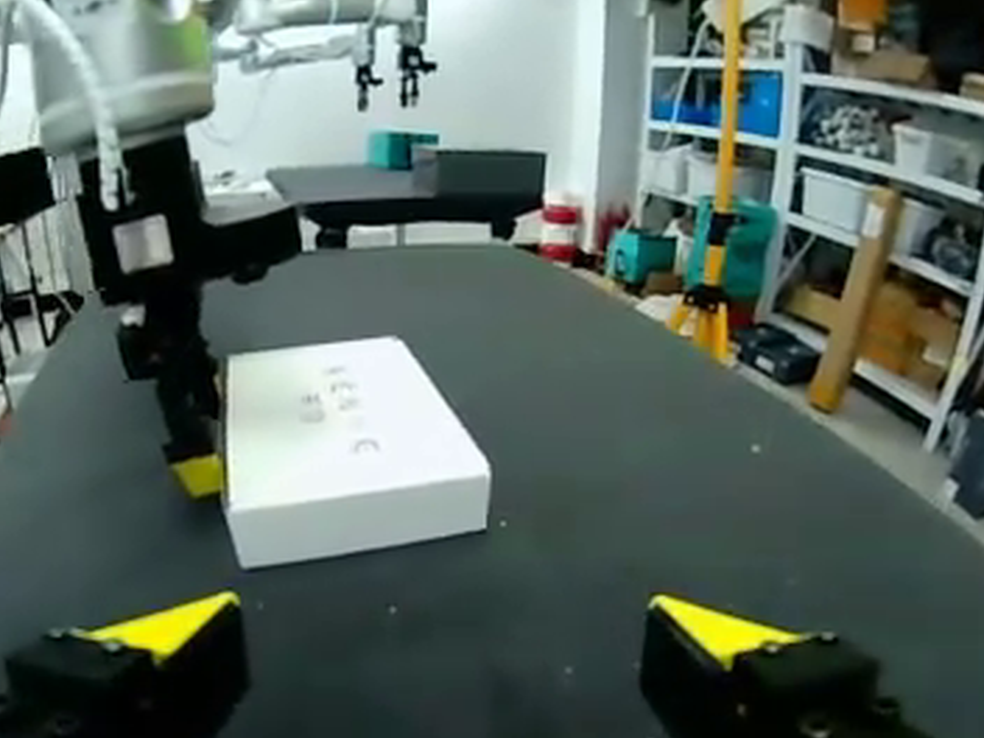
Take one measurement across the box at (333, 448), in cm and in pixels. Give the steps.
Real span ≈ 13.9 cm
Edges: (229, 464), (464, 430)
Span in the image = √((464 − 229)² + (464 − 430)²) = 237 px
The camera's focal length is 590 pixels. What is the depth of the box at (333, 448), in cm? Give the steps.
Distance from the camera = focal length × real span ÷ span in the image = 590 × 13.9 ÷ 237 = 34.6 cm
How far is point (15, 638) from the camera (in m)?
0.229
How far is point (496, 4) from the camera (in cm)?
308.8
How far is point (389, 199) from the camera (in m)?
1.516
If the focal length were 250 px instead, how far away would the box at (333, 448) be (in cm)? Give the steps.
Distance from the camera = focal length × real span ÷ span in the image = 250 × 13.9 ÷ 237 = 14.7 cm
